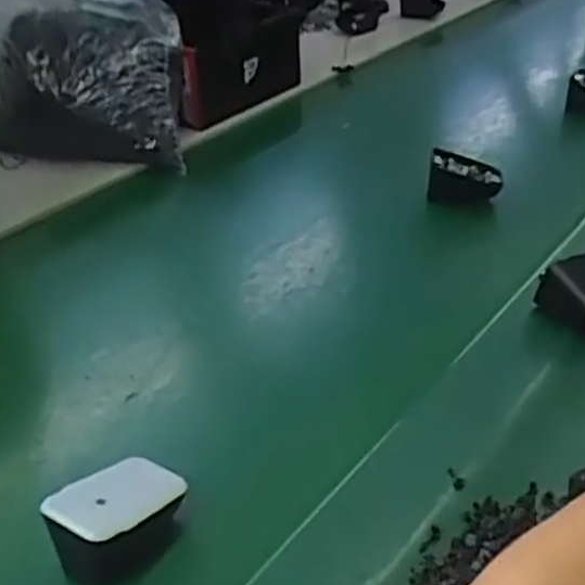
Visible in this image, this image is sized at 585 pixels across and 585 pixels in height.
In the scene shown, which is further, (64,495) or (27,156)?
(27,156)

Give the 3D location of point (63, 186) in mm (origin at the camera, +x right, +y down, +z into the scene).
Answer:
(-219, -102, 770)

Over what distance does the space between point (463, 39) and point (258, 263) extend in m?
0.423

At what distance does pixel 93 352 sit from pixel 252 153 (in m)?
0.274

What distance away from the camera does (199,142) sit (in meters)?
0.793

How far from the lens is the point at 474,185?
70.5 centimetres

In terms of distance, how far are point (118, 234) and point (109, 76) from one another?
0.158 metres

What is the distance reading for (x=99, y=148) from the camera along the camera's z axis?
0.758m

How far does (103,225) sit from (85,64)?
15.3 cm

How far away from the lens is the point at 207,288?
0.933 meters

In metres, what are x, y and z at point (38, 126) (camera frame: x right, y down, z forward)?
(-0.239, -0.156, 0.759)

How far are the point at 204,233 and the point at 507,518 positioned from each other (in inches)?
21.29

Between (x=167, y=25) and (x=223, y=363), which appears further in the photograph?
(x=223, y=363)

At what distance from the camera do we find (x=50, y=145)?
772mm

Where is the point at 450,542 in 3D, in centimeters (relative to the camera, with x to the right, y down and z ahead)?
(8.2, 12.9, 40.7)

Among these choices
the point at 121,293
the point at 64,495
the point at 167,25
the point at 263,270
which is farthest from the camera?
the point at 263,270

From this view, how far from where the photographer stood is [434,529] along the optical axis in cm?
41.4

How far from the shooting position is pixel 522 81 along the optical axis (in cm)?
111.6

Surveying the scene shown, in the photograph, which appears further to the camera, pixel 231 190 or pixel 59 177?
pixel 231 190

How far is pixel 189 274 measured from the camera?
0.907m

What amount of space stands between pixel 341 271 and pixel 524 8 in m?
0.515

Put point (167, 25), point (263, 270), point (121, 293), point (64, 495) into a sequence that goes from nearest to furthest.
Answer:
point (64, 495)
point (167, 25)
point (121, 293)
point (263, 270)

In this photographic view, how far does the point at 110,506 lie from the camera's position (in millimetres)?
392
